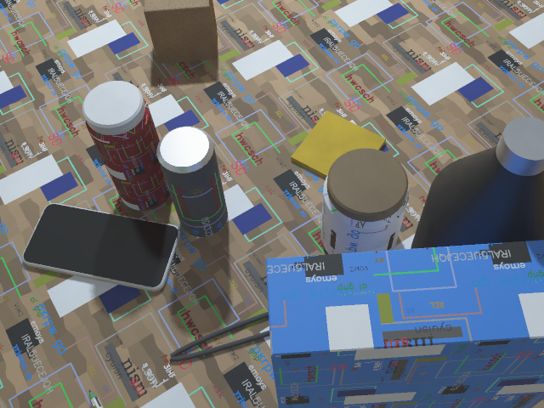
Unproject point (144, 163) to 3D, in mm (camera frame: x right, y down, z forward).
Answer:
(-127, -40, 626)

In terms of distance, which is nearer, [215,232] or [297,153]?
[215,232]

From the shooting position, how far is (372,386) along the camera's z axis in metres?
0.401

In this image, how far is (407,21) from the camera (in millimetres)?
832

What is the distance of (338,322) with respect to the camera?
1.120 ft

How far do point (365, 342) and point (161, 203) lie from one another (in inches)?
16.00

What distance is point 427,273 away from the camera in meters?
0.354

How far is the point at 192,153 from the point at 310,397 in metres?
0.254

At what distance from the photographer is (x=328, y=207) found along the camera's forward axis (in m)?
0.585

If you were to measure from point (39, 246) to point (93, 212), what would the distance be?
0.221ft

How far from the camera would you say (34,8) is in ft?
2.874

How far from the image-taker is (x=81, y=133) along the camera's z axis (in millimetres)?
760

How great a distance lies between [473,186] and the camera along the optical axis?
1.262 feet

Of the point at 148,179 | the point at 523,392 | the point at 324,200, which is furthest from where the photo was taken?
the point at 148,179

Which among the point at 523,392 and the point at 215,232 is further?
the point at 215,232

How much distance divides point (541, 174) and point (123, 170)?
1.320 ft

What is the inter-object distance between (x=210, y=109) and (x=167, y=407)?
358 mm

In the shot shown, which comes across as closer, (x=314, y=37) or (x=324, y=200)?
(x=324, y=200)

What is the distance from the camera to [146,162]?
627mm

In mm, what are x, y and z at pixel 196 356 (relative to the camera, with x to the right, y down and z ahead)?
(-73, 148, 610)

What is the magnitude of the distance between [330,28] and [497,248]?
54.1 cm

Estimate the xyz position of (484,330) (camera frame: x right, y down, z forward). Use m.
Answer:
(0.114, 0.067, 0.336)

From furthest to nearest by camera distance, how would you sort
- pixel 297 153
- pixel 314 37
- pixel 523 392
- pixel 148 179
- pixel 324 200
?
pixel 314 37
pixel 297 153
pixel 148 179
pixel 324 200
pixel 523 392
